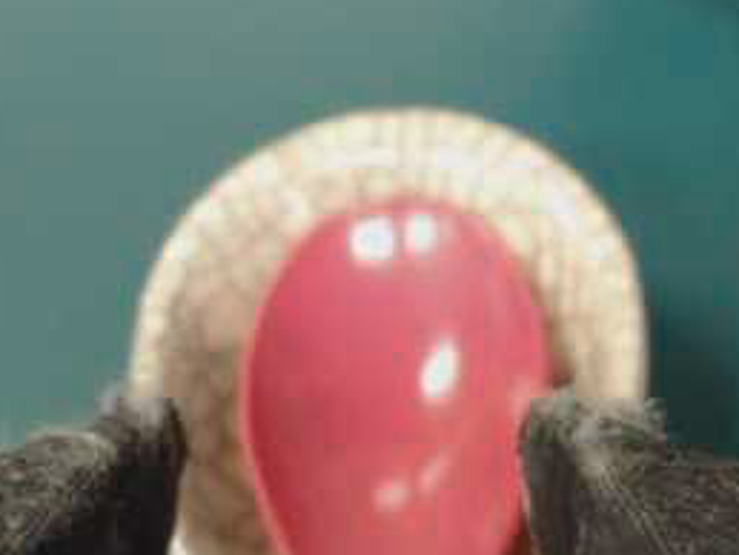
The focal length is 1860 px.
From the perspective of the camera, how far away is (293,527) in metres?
0.219

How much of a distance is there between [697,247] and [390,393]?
60 millimetres

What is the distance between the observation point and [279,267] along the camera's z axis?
246 millimetres

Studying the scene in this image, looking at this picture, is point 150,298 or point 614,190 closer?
point 150,298

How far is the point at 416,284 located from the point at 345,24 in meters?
0.081

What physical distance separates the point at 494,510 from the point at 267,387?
3.6 cm

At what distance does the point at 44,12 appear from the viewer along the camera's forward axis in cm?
31.7

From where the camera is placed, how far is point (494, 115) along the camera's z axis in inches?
11.40

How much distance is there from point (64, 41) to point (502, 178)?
3.99 inches

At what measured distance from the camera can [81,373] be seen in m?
0.269

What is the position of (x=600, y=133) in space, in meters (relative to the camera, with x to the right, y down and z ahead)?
(0.035, -0.022, 0.285)

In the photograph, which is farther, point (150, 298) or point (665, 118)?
point (665, 118)

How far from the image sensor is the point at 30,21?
0.316 meters

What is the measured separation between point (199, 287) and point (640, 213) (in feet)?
0.236

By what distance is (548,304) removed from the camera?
23.6 cm

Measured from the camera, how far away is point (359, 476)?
0.227 metres

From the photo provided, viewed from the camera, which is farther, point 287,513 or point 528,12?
point 528,12

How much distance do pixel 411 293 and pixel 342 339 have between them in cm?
1.1

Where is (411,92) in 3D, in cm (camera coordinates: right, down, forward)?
(0.7, -2.9, 29.5)

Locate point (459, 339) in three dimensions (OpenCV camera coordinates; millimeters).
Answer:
(11, 8, 233)

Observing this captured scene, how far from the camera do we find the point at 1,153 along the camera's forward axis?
0.977 feet
